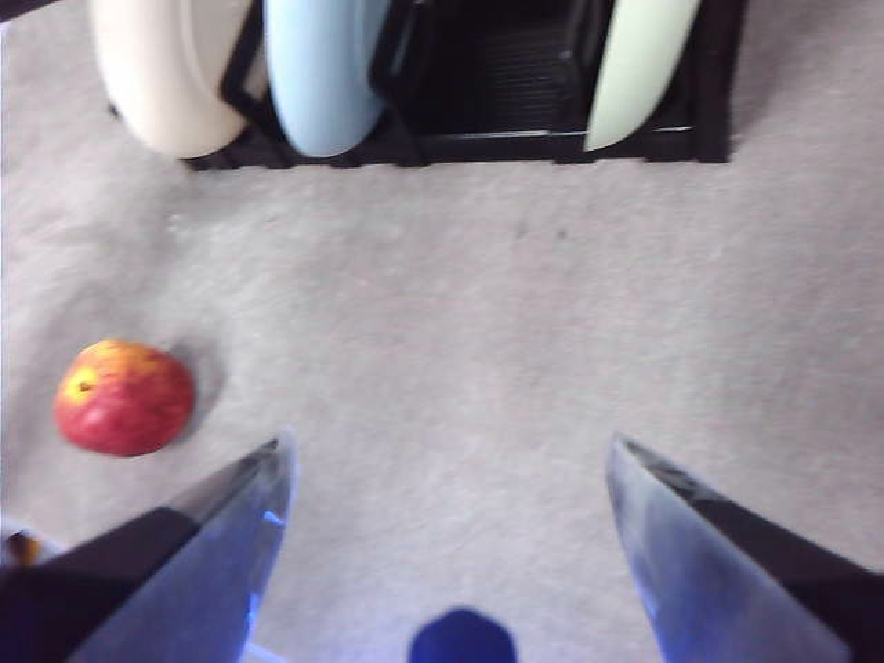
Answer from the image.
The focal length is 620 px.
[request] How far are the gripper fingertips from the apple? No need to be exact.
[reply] 31 cm
